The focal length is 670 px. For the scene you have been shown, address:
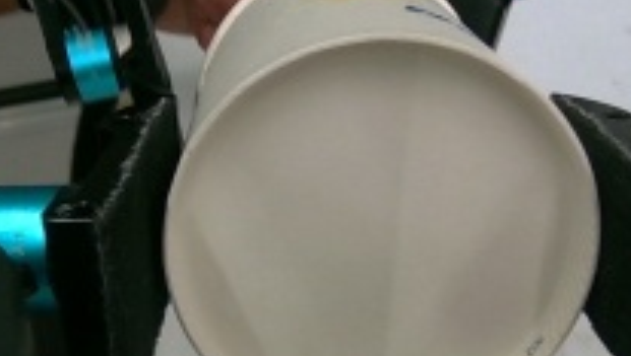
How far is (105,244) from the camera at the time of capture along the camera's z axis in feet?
0.234

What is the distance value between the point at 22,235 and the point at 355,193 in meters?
0.037

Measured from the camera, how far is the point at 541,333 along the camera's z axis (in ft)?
0.278

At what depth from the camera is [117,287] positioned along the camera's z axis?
2.92 inches

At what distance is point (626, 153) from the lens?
8.3cm

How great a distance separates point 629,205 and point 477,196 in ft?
0.066

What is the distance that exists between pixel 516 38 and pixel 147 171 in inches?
11.83

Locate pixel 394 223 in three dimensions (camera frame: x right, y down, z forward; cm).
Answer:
(0.9, 0.5, 7.9)

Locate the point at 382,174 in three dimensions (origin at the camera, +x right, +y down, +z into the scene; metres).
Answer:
(0.008, 0.000, 0.077)

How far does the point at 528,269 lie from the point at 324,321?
0.026 metres

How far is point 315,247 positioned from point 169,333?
0.175m

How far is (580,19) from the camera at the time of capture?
352mm

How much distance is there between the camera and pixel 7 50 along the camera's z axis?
158.0 centimetres

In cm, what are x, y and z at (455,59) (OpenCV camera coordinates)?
(1.5, -1.3, 7.3)

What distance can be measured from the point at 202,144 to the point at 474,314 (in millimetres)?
40

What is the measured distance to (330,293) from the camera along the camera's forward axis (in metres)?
0.081

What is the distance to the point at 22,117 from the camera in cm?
141.7

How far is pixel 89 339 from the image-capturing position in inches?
2.89
